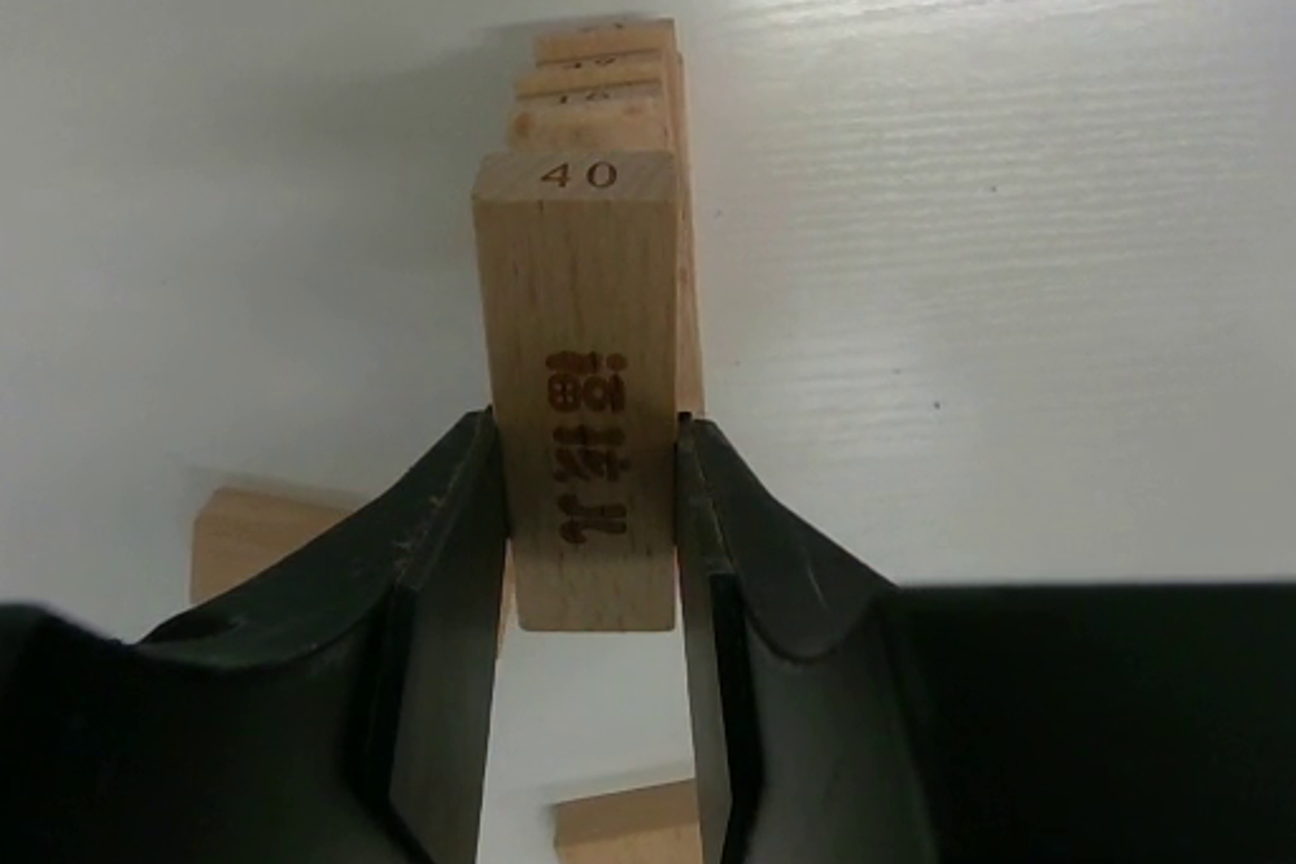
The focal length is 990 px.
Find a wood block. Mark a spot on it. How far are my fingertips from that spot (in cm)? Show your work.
Where the fingertips would meet: at (591, 435), depth ≈ 14.9 cm
Wood block: at (572, 228), depth ≈ 12.3 cm
Forward = object depth - fingertip depth = 12.3 - 14.9 = -2.6 cm
Right of the fingertips ≈ -0.1 cm
Down from the fingertips ≈ -2.9 cm
Total distance = √(forward² + right² + down²) = √((-2.6)² + (-0.1)² + (-2.9)²) = 3.9 cm
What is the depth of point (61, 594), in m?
0.250
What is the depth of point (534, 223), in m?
0.123
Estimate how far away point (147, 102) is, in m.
0.204
